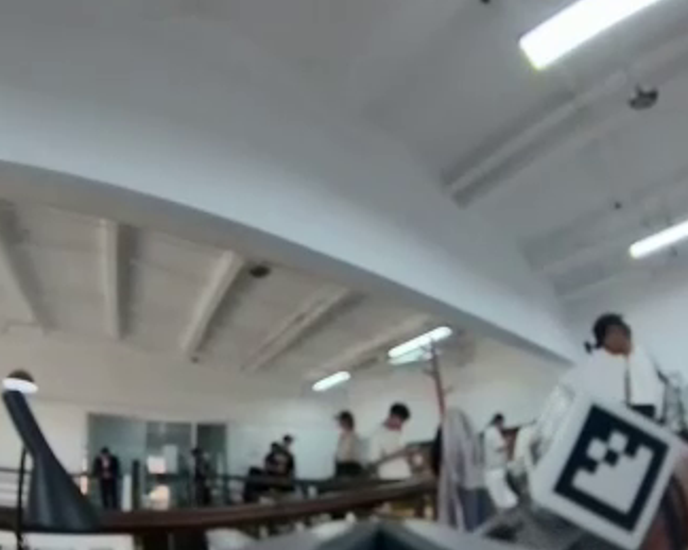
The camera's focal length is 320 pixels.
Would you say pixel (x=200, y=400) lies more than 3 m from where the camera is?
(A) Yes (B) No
(A) Yes
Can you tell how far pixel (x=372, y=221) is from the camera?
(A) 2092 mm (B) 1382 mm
(A) 2092 mm
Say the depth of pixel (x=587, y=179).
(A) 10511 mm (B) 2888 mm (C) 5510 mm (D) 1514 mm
(B) 2888 mm
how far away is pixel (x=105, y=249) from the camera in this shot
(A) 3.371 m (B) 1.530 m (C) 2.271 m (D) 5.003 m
(A) 3.371 m
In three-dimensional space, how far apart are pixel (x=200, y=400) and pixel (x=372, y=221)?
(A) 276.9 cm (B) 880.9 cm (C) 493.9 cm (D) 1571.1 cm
(C) 493.9 cm
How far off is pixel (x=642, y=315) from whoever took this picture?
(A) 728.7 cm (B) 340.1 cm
(B) 340.1 cm
